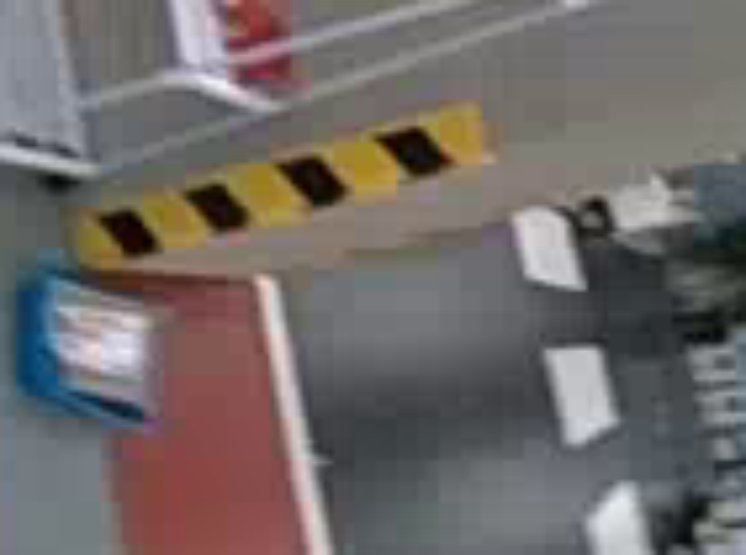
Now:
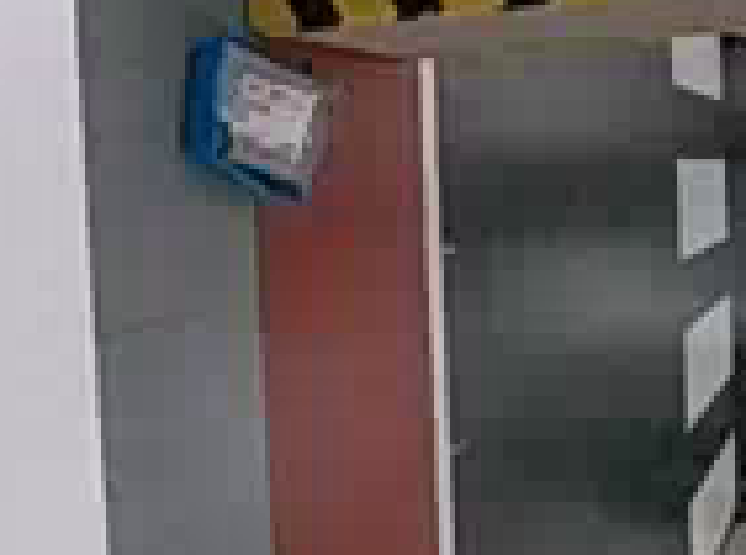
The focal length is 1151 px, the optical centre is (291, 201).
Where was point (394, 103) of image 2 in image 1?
[234, 321]
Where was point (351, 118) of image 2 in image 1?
[190, 339]
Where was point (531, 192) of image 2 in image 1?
[398, 397]
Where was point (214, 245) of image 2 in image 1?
[63, 479]
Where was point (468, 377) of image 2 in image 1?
out of view
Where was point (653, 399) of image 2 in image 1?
out of view
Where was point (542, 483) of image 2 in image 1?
out of view
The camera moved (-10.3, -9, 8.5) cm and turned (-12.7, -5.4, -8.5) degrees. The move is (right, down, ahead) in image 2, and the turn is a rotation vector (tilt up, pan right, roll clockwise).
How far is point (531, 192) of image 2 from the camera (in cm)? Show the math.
Same point in image 1: (398, 397)
Lens distortion: small
Without the rotation = (398, 397) rotated by (12.7, 5.4, 8.5) degrees = (495, 163)
Shift in x = 495 - 531 = -36 px
Pixels from centre = 495 - 291 = 204 px
Depth = (focal length * move right - pixels from centre * move ahead) / shift = (1151 * (-10.3) - 204 * 8.5) / (-36) = (-11855.3 - 1734) / (-36) = -13589.3 / (-36) = 377.5 cm
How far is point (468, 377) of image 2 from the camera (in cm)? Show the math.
Same point in image 1: out of view, so can't triangulate
Depth ~ 310.2 cm
